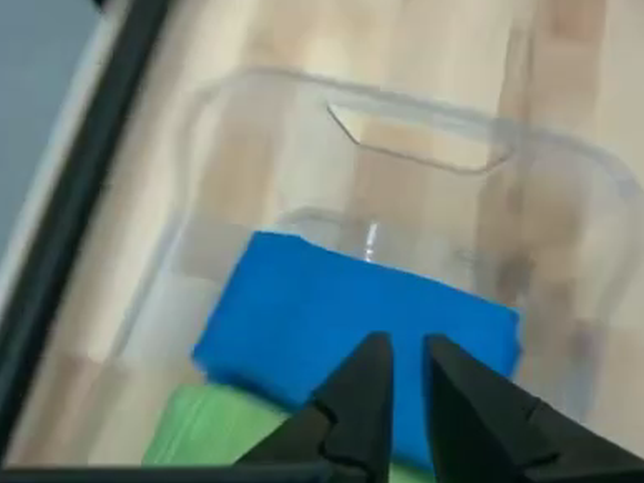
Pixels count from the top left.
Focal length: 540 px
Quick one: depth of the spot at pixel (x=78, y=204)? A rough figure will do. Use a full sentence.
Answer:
The range from the camera to the spot at pixel (x=78, y=204) is 304 mm.
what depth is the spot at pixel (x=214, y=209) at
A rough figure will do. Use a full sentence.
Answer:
The z-distance from the camera to the spot at pixel (x=214, y=209) is 304 mm.
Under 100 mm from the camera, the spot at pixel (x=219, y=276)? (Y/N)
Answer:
N
